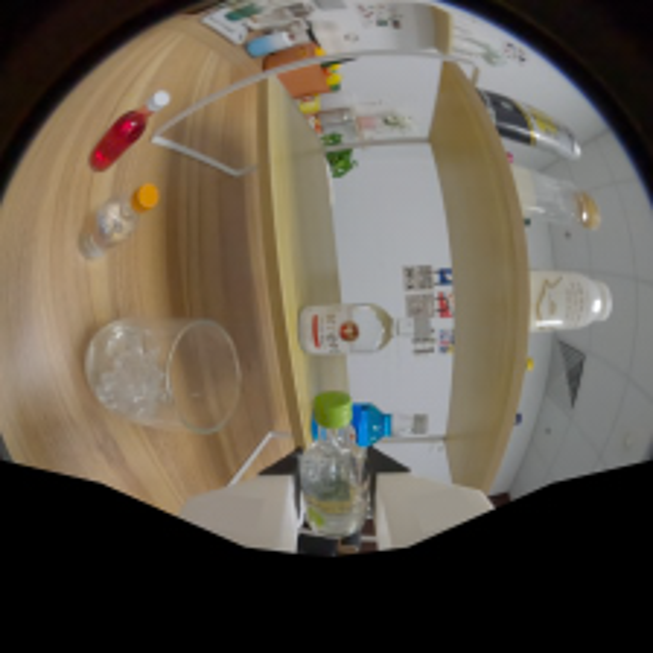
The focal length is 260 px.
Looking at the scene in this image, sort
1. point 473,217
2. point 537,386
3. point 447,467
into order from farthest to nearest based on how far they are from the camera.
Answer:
point 447,467 > point 537,386 > point 473,217

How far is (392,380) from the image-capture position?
2060 millimetres

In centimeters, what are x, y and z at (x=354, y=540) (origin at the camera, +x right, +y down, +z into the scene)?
(2.4, 18.9, 16.5)

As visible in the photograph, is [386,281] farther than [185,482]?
Yes

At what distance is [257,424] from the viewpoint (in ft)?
1.361

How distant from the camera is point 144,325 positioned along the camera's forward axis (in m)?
0.119

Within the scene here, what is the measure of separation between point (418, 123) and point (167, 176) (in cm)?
160.3

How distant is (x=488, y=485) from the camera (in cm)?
16.0

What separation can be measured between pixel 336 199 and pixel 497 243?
1.933 m

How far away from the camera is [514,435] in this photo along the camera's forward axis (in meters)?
1.880

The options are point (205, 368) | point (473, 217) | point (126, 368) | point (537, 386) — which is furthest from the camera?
point (537, 386)

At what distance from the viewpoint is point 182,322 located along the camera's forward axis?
0.116 m

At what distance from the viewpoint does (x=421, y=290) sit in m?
1.851

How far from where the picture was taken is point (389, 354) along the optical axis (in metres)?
2.021

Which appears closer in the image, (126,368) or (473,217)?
(126,368)

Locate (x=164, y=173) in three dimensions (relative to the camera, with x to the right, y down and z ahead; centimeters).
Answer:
(-19.2, -18.4, 21.1)

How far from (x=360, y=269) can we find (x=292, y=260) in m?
1.803

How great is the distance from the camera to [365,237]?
6.094ft

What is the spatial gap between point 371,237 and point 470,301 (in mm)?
1753

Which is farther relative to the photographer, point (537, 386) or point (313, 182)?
point (537, 386)

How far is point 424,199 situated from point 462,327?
181.5cm

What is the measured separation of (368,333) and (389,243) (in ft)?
5.999

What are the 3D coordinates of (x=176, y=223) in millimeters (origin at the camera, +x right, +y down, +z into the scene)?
(-179, -126, 246)
